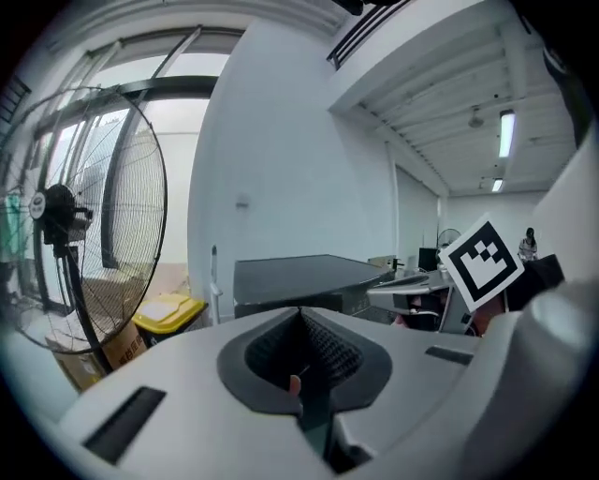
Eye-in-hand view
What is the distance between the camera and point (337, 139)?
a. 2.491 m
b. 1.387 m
b
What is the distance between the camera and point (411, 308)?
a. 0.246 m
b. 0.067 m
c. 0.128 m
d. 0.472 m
c
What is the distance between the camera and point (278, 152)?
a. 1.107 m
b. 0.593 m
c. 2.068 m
a
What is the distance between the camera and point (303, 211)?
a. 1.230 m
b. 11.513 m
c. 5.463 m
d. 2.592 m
a
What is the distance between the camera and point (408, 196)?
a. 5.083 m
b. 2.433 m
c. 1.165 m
b
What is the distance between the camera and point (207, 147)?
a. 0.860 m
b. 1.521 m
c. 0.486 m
a
